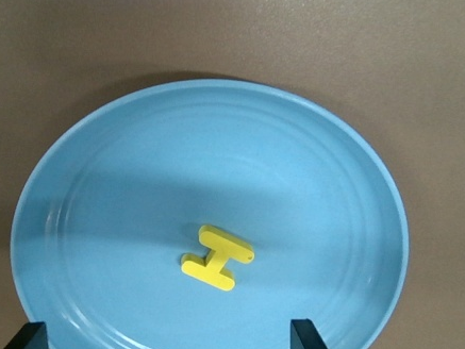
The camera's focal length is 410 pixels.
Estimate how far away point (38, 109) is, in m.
0.198
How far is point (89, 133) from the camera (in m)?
0.185
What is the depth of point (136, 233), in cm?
21.8
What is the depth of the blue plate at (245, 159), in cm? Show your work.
Real size ≈ 19.1 cm
Edge pixels: (12, 247), (408, 247)
Size in the image = 408 − 12 = 396 px
Distance = focal length × real size ÷ size in the image = 410 × 19.1 ÷ 396 = 19.8 cm
